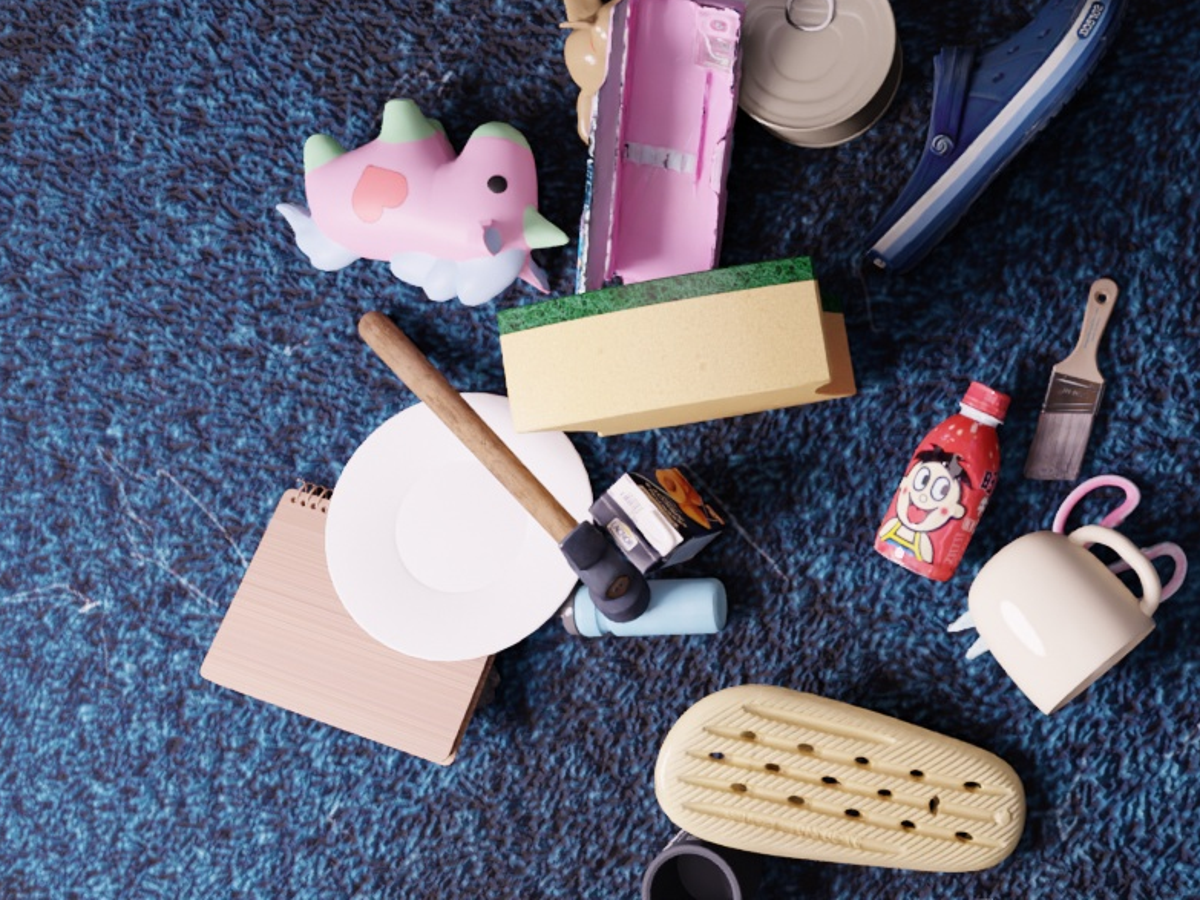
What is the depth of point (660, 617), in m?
1.028
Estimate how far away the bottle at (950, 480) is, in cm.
98.7
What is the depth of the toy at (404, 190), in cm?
107.7
